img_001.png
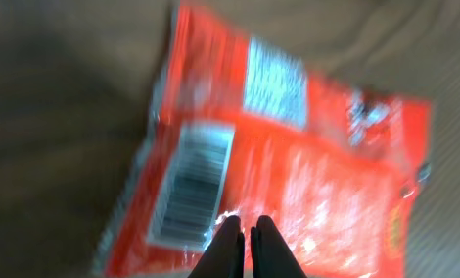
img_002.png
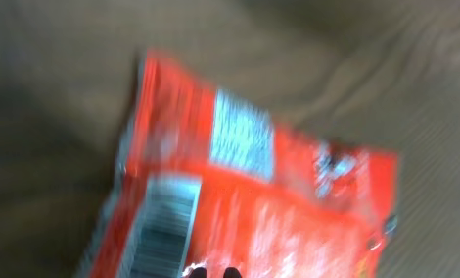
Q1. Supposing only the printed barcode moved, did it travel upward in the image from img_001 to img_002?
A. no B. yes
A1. A

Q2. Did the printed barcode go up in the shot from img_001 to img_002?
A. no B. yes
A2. A

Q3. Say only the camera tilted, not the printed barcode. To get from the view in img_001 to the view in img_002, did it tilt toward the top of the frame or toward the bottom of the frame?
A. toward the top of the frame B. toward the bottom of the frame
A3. A

